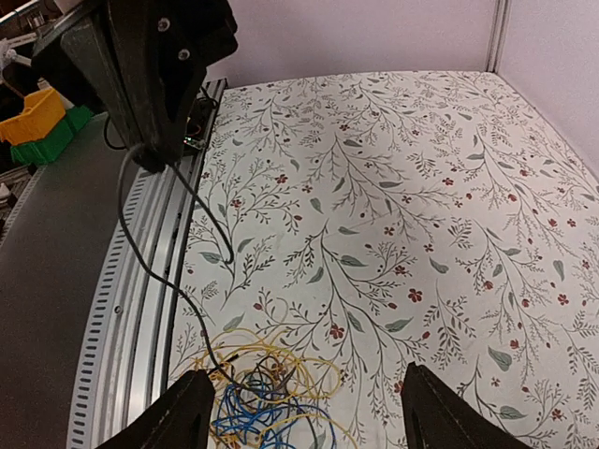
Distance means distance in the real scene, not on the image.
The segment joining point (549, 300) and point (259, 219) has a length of 0.39 m.
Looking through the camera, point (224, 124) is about 0.60 m away.
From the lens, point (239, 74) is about 0.74 m away.
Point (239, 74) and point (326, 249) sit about 0.57 m from each other.
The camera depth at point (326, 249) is 0.39 m.
